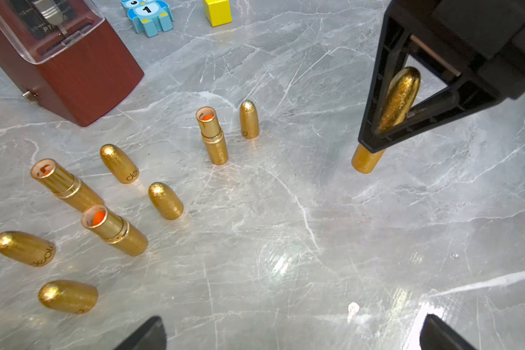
How far forward must the end effector still travel before its fingertips draw level with the gold lipstick at pixel 400,91?
A) 18.8 cm
B) 9.7 cm
B
The gold lipstick at pixel 400,91 is to the right of the end effector, true?
A) No
B) Yes
B
Determine, in the wrist camera frame, whether the TCP must shift up or down to point straight at the gold lipstick at pixel 400,91.
A) up
B) down
A
